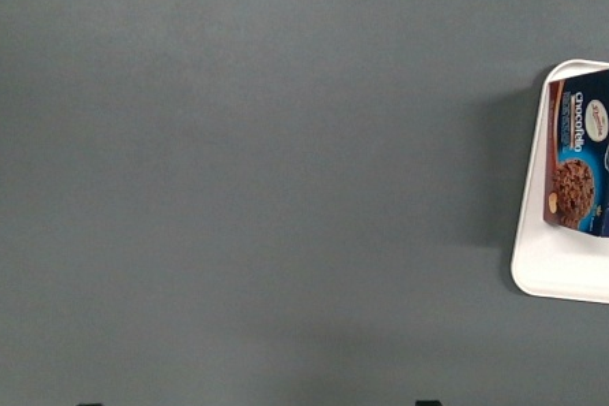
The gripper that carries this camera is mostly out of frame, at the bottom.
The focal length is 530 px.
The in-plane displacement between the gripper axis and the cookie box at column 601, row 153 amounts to 0.274 m right and 0.071 m up.
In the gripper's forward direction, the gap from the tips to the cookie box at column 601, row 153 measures 0.297 m.
